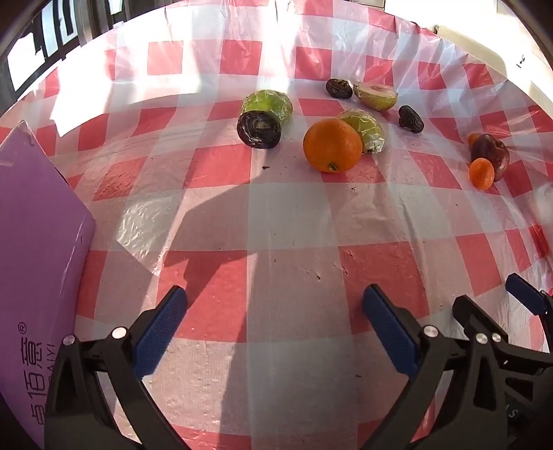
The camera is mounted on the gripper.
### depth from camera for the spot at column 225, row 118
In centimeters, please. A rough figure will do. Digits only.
21

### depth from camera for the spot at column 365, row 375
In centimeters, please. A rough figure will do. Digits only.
9

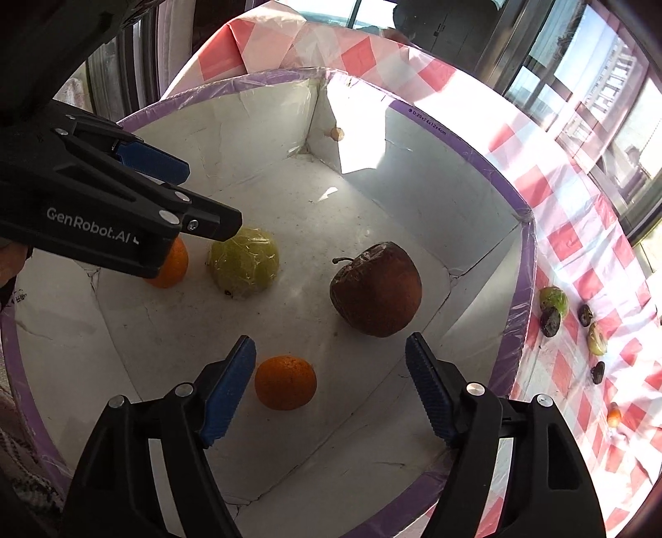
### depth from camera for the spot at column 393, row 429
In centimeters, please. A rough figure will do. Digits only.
11

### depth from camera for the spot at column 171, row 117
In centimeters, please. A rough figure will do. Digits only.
14

